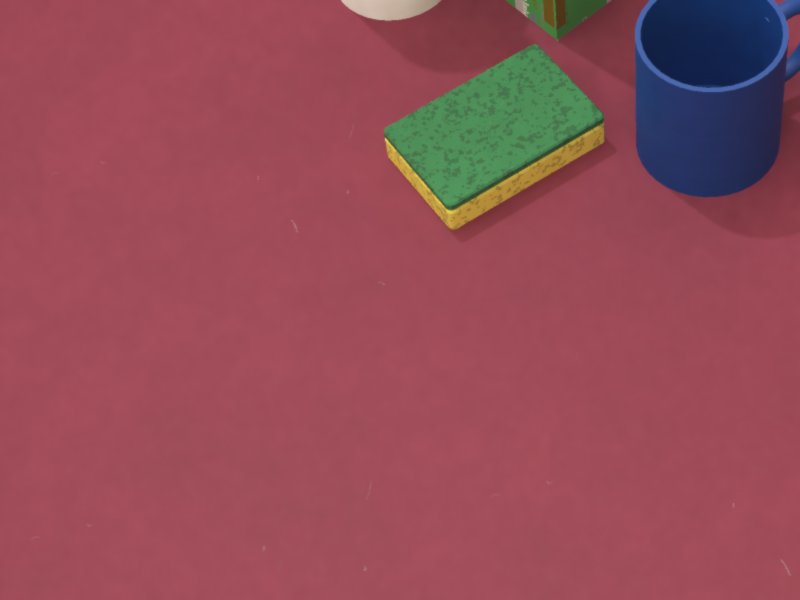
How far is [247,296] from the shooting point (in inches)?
46.22

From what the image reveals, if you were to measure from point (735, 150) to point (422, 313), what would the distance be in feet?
0.636

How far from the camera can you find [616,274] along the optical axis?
115.8 cm

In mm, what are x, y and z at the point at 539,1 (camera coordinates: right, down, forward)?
(83, -177, 1243)

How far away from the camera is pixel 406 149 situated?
119.0 cm

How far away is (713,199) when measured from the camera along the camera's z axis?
1.180 metres

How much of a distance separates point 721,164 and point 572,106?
0.313 feet

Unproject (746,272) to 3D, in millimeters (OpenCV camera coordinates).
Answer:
(191, -15, 1150)

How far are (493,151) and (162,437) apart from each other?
0.809ft

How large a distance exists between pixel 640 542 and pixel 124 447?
0.281 metres

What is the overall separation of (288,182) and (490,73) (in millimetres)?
133

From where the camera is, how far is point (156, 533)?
109.5cm

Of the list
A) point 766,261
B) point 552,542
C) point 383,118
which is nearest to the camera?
point 552,542

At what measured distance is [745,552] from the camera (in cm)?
105.5

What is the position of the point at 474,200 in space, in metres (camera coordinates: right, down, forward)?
(0.042, -0.056, 1.174)

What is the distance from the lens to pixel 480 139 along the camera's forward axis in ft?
3.900

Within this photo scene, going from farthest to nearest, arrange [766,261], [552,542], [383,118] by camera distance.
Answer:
1. [383,118]
2. [766,261]
3. [552,542]

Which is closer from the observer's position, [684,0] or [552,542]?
[552,542]

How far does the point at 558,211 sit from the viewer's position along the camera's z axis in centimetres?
118.6

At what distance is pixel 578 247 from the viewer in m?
1.171

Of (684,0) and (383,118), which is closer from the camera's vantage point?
(684,0)

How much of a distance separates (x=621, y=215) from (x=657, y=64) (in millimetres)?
89
